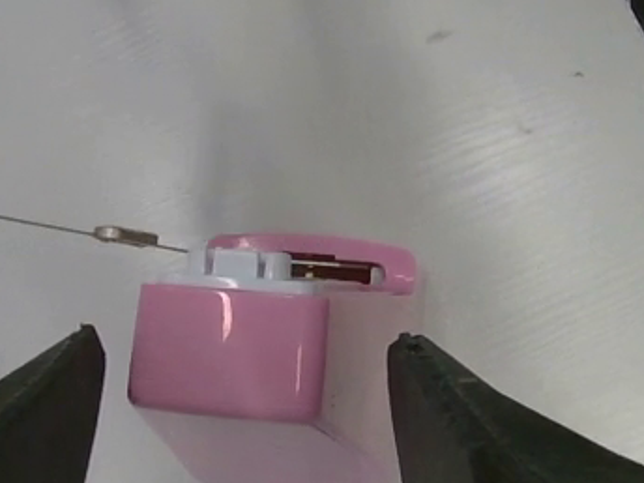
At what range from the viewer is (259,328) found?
0.452 feet

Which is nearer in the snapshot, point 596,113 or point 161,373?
point 161,373

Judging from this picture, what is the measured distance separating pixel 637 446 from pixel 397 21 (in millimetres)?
222

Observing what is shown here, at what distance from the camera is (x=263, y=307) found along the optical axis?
0.454 feet

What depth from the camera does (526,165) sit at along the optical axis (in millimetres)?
344

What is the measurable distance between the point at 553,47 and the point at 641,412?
0.561 feet

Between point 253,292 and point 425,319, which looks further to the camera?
point 425,319

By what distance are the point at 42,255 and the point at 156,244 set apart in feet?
0.19

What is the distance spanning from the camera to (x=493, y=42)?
1.171ft

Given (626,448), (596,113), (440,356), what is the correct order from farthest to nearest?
1. (596,113)
2. (626,448)
3. (440,356)

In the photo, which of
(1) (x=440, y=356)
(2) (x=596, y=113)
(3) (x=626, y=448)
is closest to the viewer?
(1) (x=440, y=356)

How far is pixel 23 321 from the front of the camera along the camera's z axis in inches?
13.63

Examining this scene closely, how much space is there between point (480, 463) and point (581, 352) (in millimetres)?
256

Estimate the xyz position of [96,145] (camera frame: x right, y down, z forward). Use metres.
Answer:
(-0.113, -0.048, 0.361)

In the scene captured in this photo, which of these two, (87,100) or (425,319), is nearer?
(425,319)

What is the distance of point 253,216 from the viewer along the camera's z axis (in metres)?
0.35

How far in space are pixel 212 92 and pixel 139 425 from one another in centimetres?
16.4

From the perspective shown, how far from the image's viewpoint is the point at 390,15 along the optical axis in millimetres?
363

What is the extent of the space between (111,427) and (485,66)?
245mm

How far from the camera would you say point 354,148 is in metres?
0.35

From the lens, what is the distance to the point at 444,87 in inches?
13.95

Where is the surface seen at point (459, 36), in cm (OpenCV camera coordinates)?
(6.6, -9.8, 35.9)

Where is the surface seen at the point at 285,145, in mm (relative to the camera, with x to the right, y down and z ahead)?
(-18, -46, 354)
